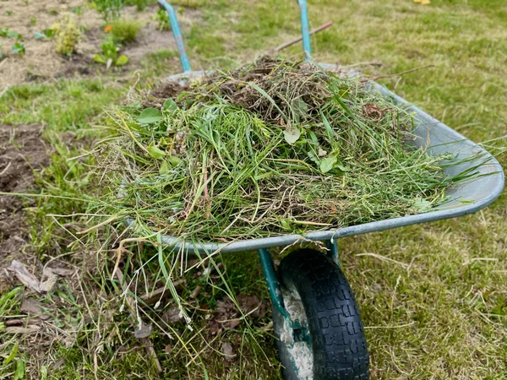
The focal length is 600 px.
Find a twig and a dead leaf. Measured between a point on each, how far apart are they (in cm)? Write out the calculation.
Twig: pixel (135, 318), depth ≈ 122.5 cm
Dead leaf: pixel (24, 275), depth ≈ 130.4 cm
Offset in the image plane ≈ 26.7 cm
Depth offset = 130.4 − 122.5 = 7.9 cm
Distance = √(offset in the image plane² + depth offset²) = √(26.7² + 7.9²) = 27.8 cm
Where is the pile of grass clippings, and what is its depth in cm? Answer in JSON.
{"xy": [264, 154], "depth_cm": 106.3}
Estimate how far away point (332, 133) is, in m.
1.096
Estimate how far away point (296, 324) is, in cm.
114.6
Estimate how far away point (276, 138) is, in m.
1.090
